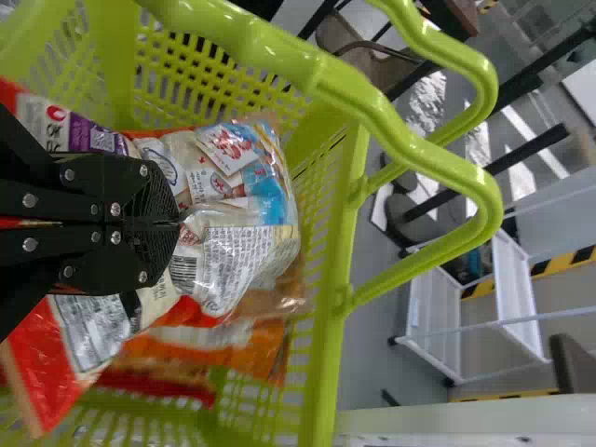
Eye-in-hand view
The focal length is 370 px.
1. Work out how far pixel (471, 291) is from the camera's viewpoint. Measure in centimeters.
Depth: 197.5 cm.
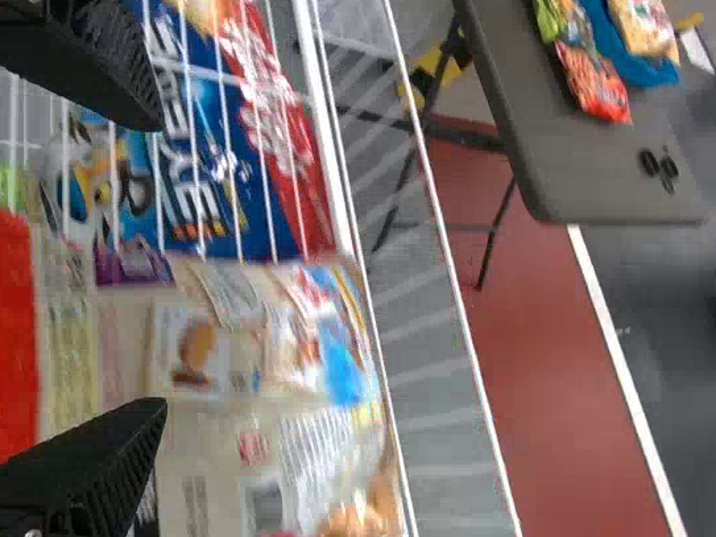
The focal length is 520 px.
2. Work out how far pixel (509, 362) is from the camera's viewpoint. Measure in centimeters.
Depth: 185.3 cm.
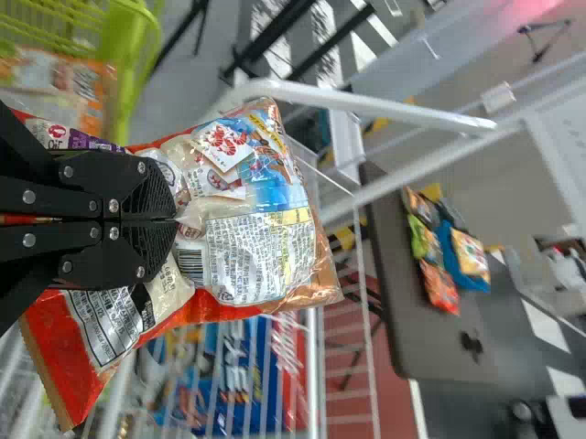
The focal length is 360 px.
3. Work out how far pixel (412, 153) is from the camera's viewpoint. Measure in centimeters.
Depth: 181.3 cm.
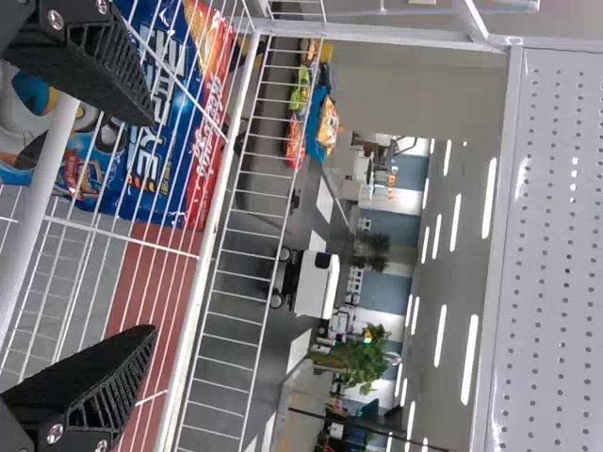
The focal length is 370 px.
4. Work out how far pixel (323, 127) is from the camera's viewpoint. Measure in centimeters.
Depth: 150.9 cm.
